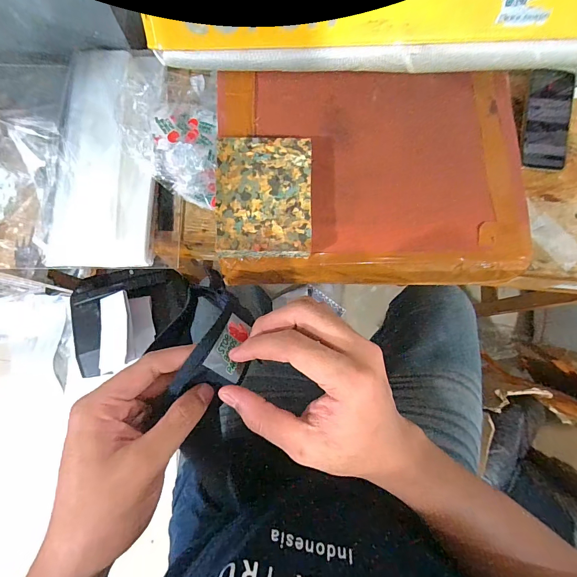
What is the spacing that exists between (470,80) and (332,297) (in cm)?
88.5

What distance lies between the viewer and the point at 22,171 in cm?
52.1

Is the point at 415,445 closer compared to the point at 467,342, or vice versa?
the point at 415,445

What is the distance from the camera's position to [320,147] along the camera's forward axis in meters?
0.434

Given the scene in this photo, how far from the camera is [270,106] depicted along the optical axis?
0.443 m

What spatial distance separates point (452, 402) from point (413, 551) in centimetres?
25.2

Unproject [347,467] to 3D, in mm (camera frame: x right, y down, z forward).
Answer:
(40, 121, 234)

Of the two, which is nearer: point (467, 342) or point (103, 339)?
point (467, 342)

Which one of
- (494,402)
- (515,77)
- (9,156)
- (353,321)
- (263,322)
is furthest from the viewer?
(353,321)

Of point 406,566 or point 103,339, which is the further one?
point 103,339

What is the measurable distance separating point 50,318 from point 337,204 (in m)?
1.186

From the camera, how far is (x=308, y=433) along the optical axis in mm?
228

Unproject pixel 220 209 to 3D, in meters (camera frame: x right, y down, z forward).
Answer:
(-0.076, -0.088, 0.384)

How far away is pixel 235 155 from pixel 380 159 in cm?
18.5

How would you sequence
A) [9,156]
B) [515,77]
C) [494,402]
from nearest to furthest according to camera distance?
[9,156] → [515,77] → [494,402]

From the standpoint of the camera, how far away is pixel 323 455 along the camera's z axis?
0.226 meters

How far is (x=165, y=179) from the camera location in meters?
0.520

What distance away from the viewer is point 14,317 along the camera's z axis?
3.892 feet

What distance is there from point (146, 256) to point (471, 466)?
1.771ft

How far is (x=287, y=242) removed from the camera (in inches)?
14.97

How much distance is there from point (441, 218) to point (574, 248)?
1.007 feet

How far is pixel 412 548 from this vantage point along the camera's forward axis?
0.906 feet

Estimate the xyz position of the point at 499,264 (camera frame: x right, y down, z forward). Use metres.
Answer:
(0.254, -0.029, 0.417)
